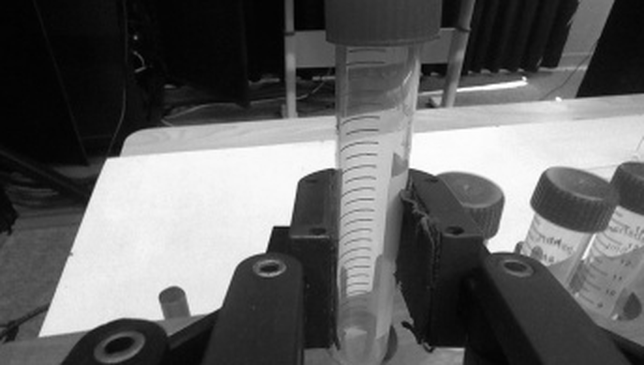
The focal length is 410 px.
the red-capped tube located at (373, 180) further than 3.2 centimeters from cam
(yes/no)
yes
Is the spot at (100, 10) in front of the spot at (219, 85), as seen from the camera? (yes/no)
yes
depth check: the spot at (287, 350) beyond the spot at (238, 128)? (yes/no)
no
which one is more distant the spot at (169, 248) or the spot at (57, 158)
the spot at (57, 158)
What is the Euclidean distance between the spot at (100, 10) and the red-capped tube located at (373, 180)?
approx. 136.4 centimeters
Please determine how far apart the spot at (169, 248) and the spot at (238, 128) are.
approx. 22.1 centimeters
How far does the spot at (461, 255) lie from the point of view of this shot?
approx. 7.0 centimeters
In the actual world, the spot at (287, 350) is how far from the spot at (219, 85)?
approx. 177.2 centimeters
